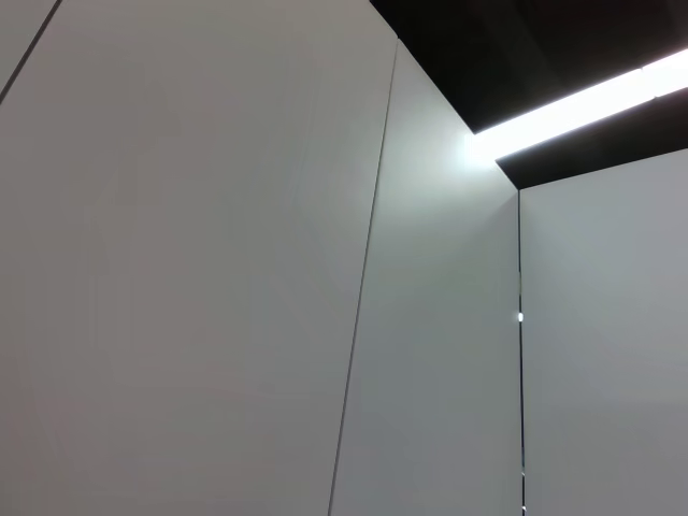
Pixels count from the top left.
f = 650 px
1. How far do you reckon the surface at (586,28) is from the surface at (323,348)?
267.9 centimeters
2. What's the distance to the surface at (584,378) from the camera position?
92.3 centimeters
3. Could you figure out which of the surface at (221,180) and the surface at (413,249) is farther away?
the surface at (413,249)
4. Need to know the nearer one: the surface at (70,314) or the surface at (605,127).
the surface at (70,314)
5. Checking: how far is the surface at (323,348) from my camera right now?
63.1 centimeters
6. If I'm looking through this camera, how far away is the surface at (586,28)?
283.1 centimeters
